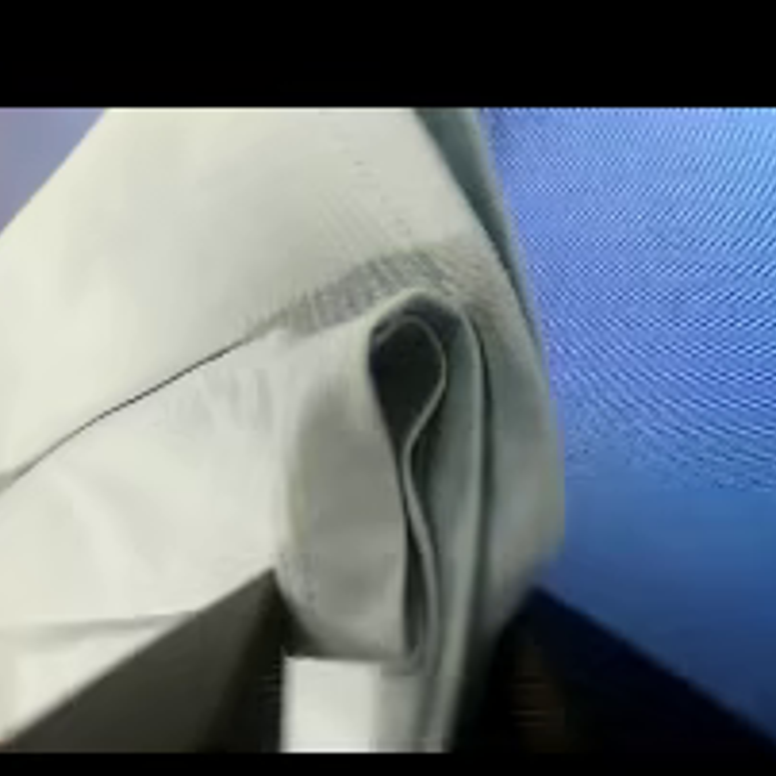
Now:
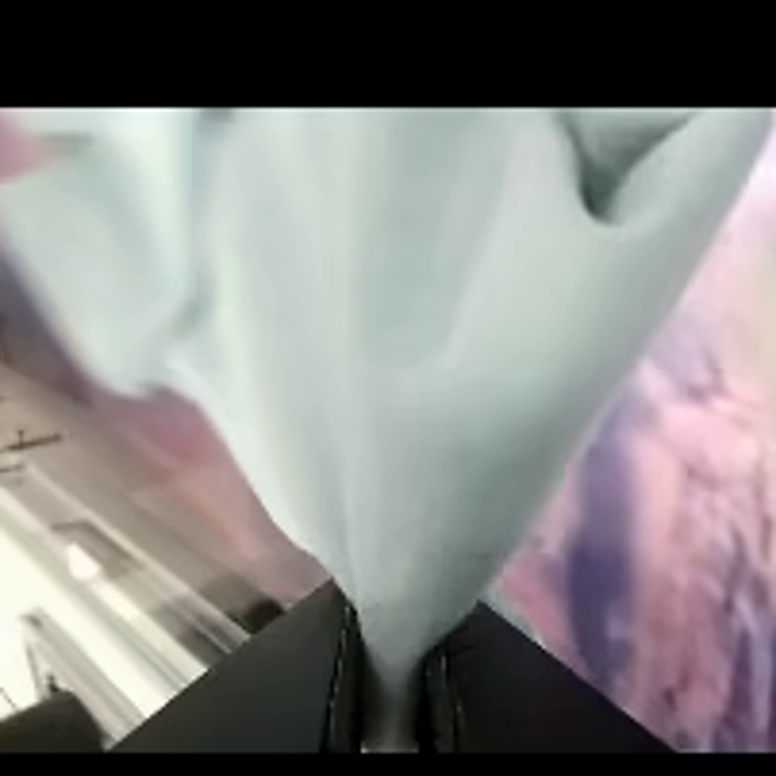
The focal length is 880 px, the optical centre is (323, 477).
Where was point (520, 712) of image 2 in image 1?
on the gripper
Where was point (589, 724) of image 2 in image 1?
on the gripper
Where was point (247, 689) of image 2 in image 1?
on the gripper
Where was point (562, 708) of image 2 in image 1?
on the gripper
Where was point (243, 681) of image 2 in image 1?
on the gripper
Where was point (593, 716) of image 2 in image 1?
on the gripper
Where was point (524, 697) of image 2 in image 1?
on the gripper
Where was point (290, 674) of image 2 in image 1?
on the gripper
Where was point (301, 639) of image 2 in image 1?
on the gripper
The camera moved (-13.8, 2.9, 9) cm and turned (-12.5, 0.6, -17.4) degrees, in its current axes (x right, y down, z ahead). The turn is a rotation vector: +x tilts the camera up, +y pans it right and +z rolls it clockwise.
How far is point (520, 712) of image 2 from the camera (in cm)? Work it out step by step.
In image 1: it moves with the camera, so can't triangulate
Depth by eye ≈ 11.2 cm
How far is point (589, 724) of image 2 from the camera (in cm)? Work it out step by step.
In image 1: it moves with the camera, so can't triangulate
Depth by eye ≈ 10.9 cm
